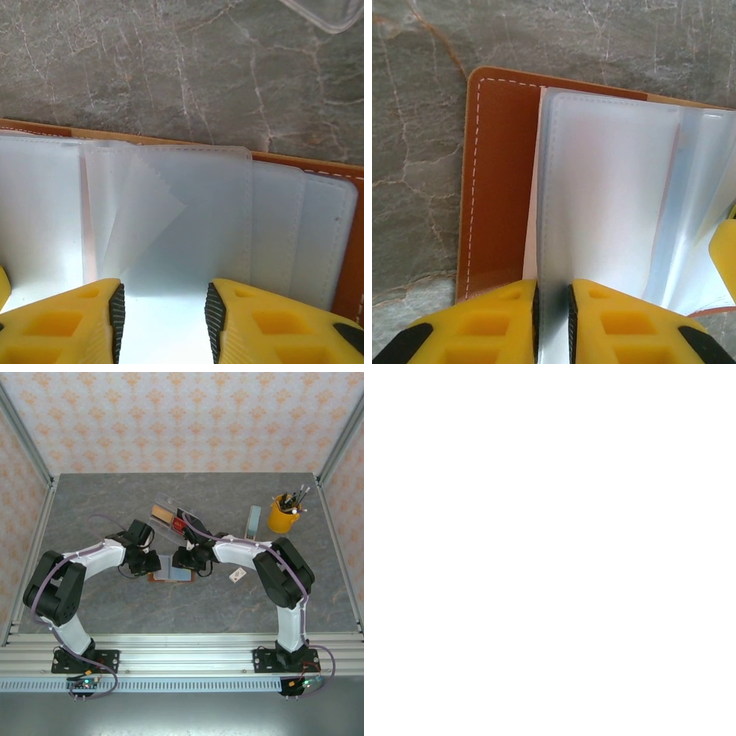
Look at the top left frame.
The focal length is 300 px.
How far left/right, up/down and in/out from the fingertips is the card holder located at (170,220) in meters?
right 0.001 m; up 0.022 m; forward 0.006 m
